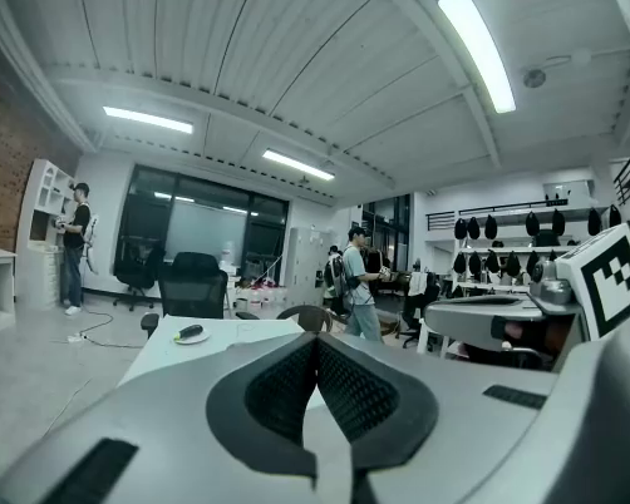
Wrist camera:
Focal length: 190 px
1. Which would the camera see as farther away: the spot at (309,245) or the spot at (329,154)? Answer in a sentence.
The spot at (309,245) is more distant.
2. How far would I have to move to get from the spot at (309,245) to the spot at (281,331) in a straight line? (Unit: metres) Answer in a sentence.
My estimate is 3.32 metres.
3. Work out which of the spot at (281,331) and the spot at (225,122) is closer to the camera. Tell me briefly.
Closer: the spot at (281,331)
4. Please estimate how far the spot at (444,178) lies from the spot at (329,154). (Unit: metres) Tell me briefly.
About 1.96 metres apart.
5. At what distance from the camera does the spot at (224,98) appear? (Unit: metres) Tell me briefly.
Somewhere near 1.73 metres.
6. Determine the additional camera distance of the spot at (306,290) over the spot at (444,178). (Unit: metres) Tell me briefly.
Approximately 1.50 metres.
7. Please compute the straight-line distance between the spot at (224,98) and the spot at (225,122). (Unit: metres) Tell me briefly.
Estimated: 0.52 metres.
